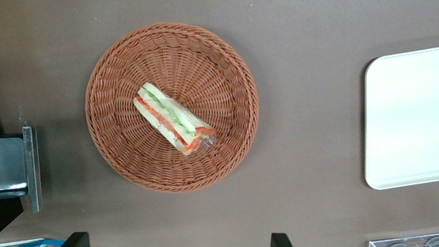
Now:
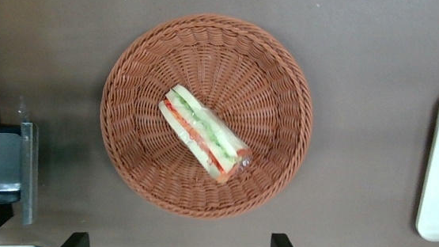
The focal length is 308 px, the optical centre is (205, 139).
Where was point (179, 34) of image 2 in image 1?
[141, 41]
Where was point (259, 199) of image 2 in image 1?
[226, 169]
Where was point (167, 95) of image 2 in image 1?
[138, 92]
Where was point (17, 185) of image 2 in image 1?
[24, 182]
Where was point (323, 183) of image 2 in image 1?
[281, 152]
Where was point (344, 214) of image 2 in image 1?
[304, 176]
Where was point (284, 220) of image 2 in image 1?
[254, 188]
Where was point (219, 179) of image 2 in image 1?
[184, 151]
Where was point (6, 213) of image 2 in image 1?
[18, 205]
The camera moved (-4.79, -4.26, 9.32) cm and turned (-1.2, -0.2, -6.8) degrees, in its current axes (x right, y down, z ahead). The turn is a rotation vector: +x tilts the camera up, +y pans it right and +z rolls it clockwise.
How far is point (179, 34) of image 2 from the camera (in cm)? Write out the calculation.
Same point in image 1: (141, 41)
Lens distortion: small
With the camera's turn undone = (141, 41) rotated by (1.2, 0.2, 6.8) degrees = (154, 27)
Parallax in x = 154 − 179 = -25 px
Pixels from centre = 154 − 205 = -51 px
Depth = (focal length × move right − pixels from centre × move ahead) ÷ parallax = (308 × (-4.79) − (-51) × 9.32) ÷ (-25) = (-1475.32 − (-475.32)) ÷ (-25) = -1000 ÷ (-25) = 40.0 cm
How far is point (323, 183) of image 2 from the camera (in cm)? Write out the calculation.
Same point in image 1: (281, 152)
Lens distortion: small
With the camera's turn undone = (281, 152) rotated by (1.2, 0.2, 6.8) degrees = (280, 155)
Parallax in x = 280 − 323 = -43 px
Pixels from centre = 280 − 205 = 75 px
Depth = (focal length × move right − pixels from centre × move ahead) ÷ parallax = (308 × (-4.79) − 75 × 9.32) ÷ (-43) = (-1475.32 − 699) ÷ (-43) = -2174.32 ÷ (-43) = 50.6 cm
